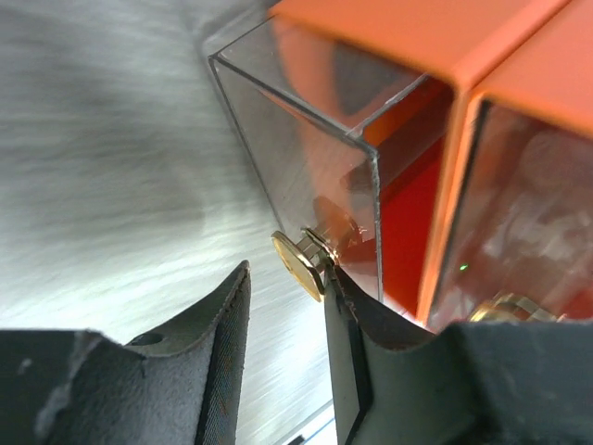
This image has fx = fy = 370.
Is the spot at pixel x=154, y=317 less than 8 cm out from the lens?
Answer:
No
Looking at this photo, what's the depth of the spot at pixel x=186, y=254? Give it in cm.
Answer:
15.7 cm
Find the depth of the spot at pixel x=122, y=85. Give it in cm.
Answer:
10.2 cm
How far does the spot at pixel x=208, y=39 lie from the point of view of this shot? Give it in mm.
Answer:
111 mm
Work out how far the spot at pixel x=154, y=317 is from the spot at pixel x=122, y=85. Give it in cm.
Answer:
10.5 cm
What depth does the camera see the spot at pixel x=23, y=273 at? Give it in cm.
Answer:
11.3 cm
